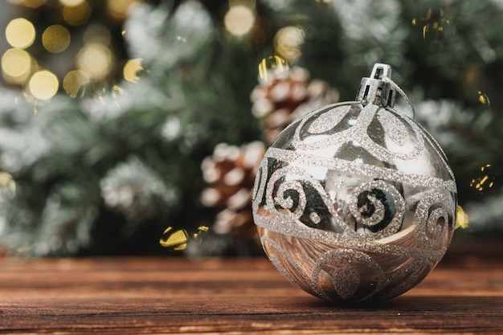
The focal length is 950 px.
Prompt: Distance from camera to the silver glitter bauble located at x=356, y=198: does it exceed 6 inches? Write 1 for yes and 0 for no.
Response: 1

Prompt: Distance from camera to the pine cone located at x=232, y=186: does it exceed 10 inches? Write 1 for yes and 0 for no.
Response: 1

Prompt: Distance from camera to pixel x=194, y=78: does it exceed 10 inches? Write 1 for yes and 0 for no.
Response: 1

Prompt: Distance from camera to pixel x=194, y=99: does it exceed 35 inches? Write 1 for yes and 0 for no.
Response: 0

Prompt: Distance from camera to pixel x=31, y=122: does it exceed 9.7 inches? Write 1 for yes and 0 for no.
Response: 1

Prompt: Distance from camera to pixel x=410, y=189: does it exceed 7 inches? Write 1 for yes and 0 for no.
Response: 1

